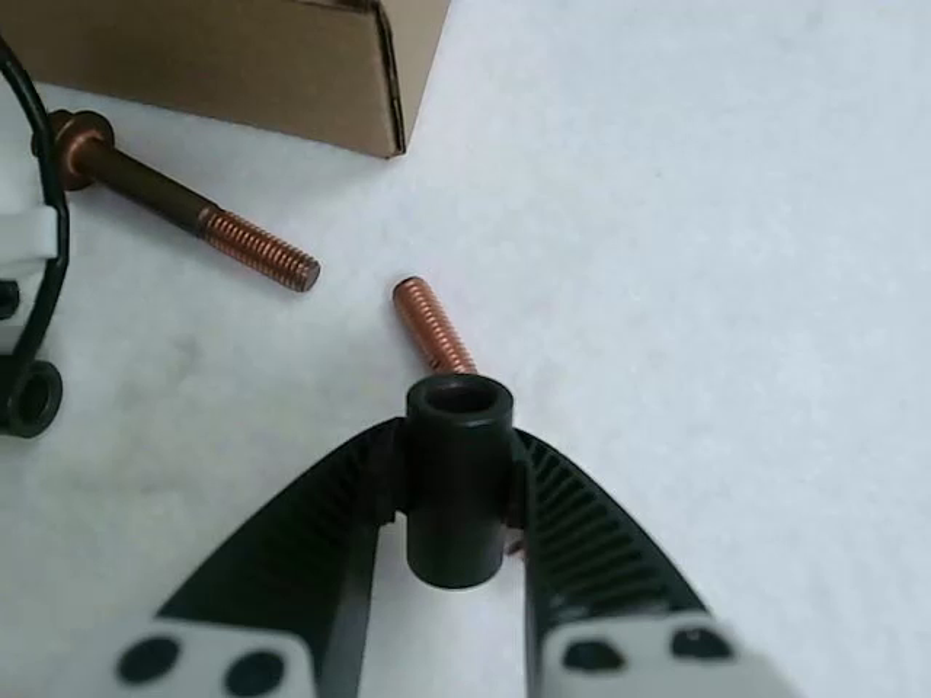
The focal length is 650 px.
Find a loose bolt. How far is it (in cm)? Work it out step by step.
Location: (432, 323)
Edges: (414, 342), (450, 320)
Size in pixels = √((450 - 414)² + (342 - 320)²) = 42 px
Physical size ≈ 1.0 cm
Depth = focal length · physical size / size in pixels = 650 · 1.0 / 42 = 15.5 cm
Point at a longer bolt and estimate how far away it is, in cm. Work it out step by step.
Location: (191, 202)
Edges: (57, 134), (285, 287)
Size in pixels = √((285 - 57)² + (287 - 134)²) = 275 px
Physical size ≈ 6.4 cm
Depth = focal length · physical size / size in pixels = 650 · 6.4 / 275 = 15.1 cm
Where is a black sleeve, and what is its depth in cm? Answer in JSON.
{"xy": [458, 495], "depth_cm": 12.1}
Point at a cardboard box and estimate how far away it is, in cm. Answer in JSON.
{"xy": [290, 64], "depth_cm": 14.4}
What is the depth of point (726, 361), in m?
0.162
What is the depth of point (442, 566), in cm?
12.8
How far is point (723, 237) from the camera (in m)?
0.170
